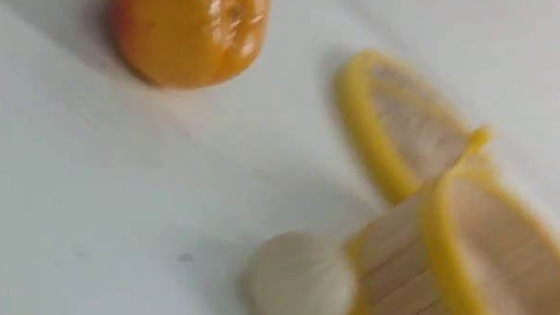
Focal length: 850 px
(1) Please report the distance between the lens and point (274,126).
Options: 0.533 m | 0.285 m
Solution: 0.533 m
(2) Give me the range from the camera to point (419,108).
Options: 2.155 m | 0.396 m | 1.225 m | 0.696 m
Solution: 0.696 m
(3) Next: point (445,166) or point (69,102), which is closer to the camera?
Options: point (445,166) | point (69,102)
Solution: point (69,102)
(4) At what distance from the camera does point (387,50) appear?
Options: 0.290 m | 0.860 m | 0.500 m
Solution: 0.860 m
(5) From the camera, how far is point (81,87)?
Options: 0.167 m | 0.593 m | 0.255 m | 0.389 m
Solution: 0.389 m
